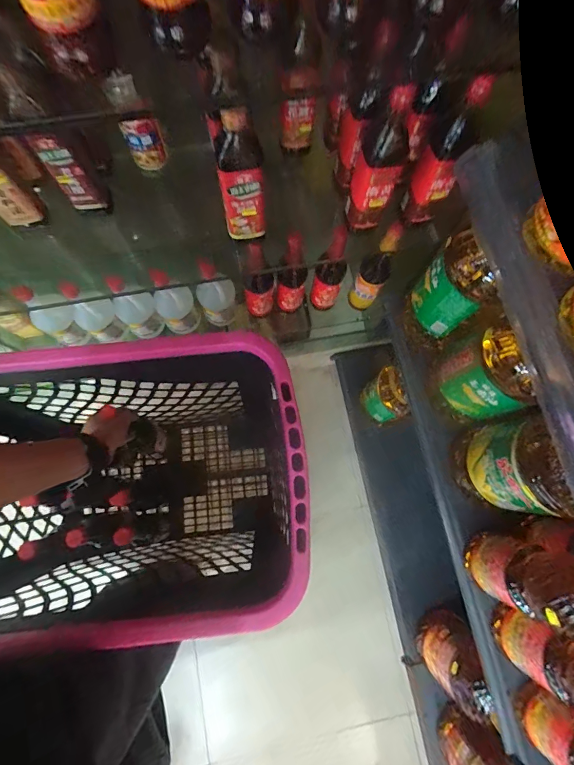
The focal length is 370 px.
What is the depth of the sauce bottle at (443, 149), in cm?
56.0
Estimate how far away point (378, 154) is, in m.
0.529
